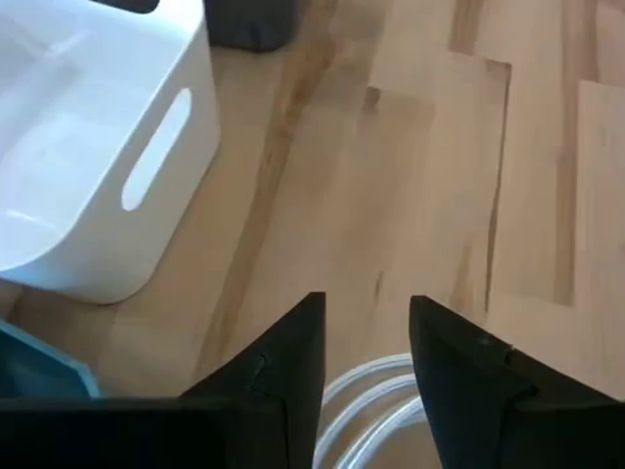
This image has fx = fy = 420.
which farther the surface at (x=56, y=84) or the surface at (x=449, y=382)	surface at (x=56, y=84)
closer one (the surface at (x=444, y=46), the surface at (x=249, y=332))	surface at (x=249, y=332)
the surface at (x=442, y=224) camera depth (cm)	23
the surface at (x=333, y=206) distance from viewpoint (cm)	23
